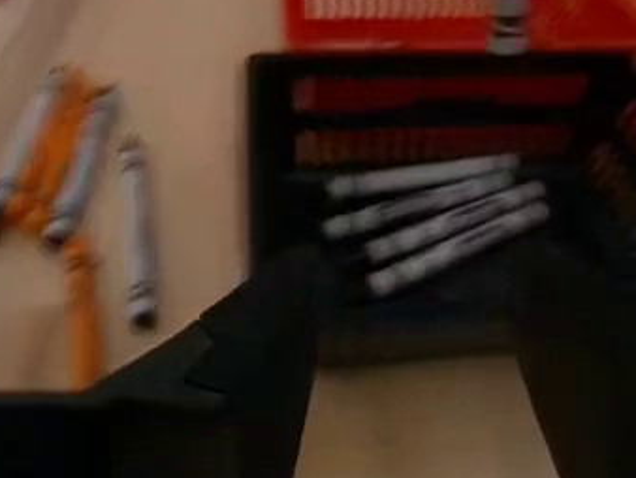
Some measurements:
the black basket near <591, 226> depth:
10 in
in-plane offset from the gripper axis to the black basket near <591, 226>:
right 3 in, down 2 in
